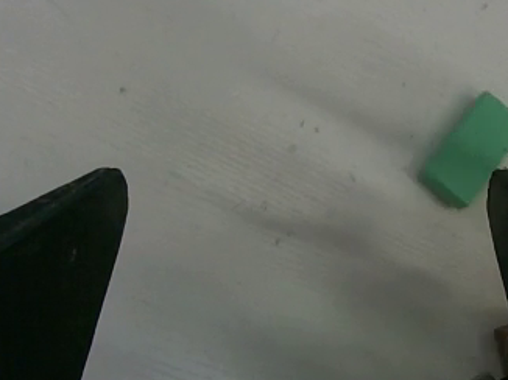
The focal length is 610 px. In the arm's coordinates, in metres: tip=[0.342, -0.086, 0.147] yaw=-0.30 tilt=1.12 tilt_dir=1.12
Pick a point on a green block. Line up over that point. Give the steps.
Green block: pixel (455, 173)
Where the gripper would land: (219, 239)
Offset right in the image ≈ 0.121 m
Offset up in the image ≈ 0.034 m
Image right, in the arm's axes = (cos(yaw), sin(yaw)) = (cos(-0.30), sin(-0.30)) = (0.955, -0.296)
Image up, in the arm's axes = (-sin(yaw), cos(yaw)) = (0.296, 0.955)
Move = offset right · image right + offset up · image up = 0.121 · (0.955, -0.296) + 0.034 · (0.296, 0.955) = (0.126, -0.003) m
Target = tip + move = (0.342, -0.086) + (0.126, -0.003) = (0.468, -0.089) m
Distance to move = √(0.126² + (-0.003)²) = 0.126 m
Already lined up (within 0.02 m)? 0.126 ≥ 0.02, so no
